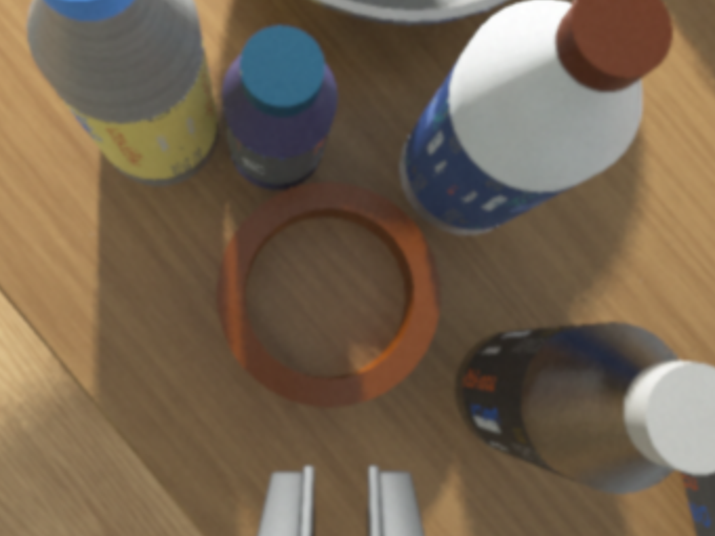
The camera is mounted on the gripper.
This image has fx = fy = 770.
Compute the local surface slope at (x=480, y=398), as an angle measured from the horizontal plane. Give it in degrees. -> 90 degrees.
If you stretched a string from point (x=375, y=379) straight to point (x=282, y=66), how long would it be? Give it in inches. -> 5.7 inches.
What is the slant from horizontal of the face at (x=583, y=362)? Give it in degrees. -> 64 degrees.
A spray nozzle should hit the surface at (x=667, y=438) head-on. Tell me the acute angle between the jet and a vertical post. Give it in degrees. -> 1 degree.
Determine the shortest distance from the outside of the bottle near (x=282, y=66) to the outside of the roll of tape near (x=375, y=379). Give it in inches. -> 0.2 inches.
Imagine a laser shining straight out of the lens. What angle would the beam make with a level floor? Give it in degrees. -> 81 degrees.
